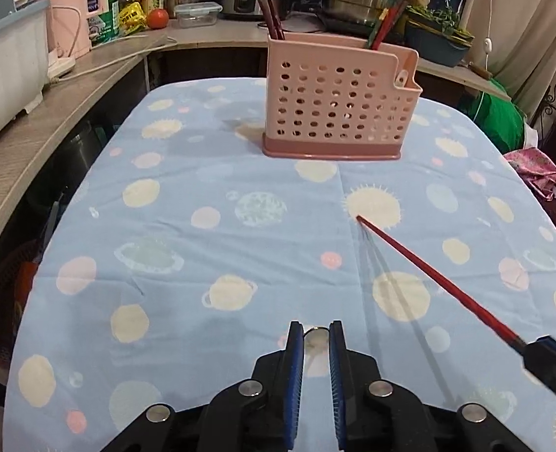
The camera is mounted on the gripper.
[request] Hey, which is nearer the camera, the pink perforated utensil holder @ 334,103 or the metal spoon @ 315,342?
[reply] metal spoon
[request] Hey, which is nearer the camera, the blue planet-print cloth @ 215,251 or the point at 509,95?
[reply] blue planet-print cloth @ 215,251
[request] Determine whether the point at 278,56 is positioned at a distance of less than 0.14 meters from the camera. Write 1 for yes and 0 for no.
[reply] 0
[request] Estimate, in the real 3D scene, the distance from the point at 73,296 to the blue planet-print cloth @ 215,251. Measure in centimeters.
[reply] 14.4
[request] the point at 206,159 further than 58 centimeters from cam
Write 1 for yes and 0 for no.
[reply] 0
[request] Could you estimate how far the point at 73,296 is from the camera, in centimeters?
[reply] 22.6
